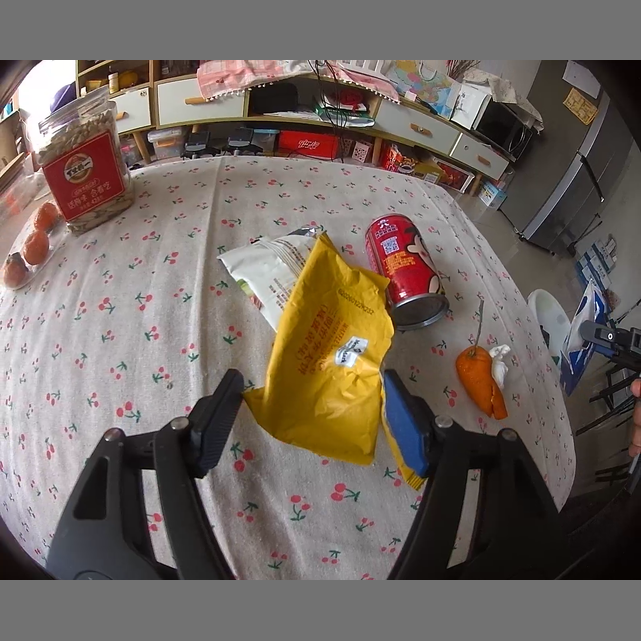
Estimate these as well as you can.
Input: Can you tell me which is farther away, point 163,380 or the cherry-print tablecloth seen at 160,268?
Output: the cherry-print tablecloth seen at 160,268
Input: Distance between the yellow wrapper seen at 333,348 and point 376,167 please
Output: around 125.5 cm
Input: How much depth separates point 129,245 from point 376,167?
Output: around 89.6 cm
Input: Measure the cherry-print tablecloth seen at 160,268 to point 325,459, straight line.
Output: around 18.2 cm
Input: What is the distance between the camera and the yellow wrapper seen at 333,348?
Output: around 12.3 cm
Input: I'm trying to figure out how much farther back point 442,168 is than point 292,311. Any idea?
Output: around 96.0 cm
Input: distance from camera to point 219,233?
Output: around 20.0 cm
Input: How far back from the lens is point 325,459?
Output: around 12.9 cm
